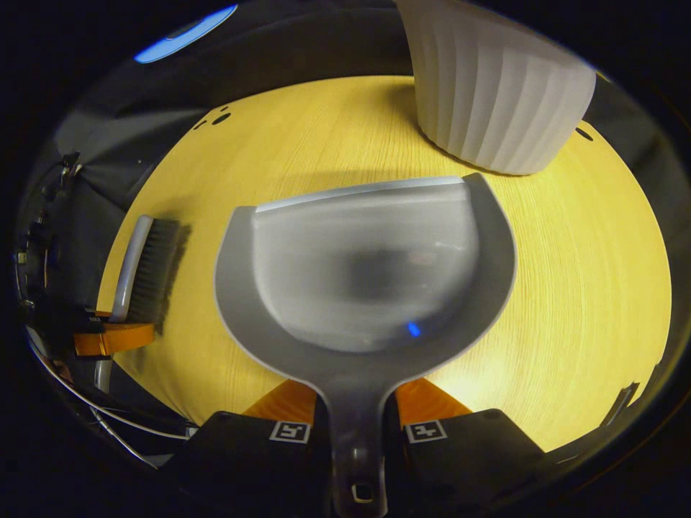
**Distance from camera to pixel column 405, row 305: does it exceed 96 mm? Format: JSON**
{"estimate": true}

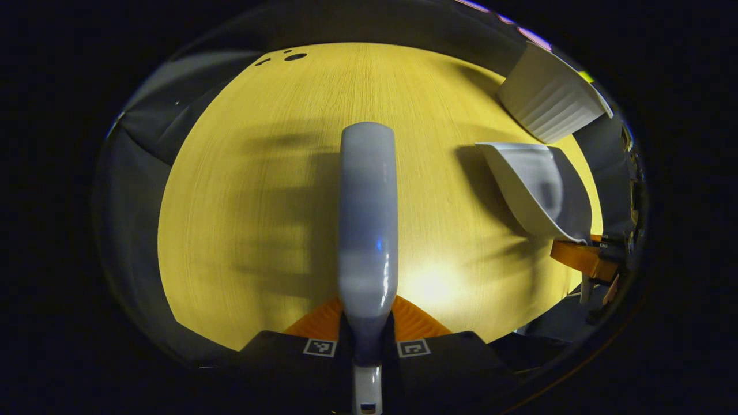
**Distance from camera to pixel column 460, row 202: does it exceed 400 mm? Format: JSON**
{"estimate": false}

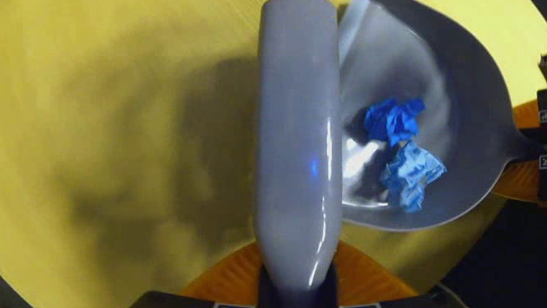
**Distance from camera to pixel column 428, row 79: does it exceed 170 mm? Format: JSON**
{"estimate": true}

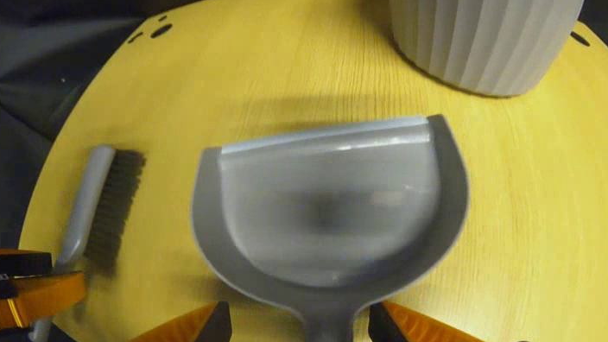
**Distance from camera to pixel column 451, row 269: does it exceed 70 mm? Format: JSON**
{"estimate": true}

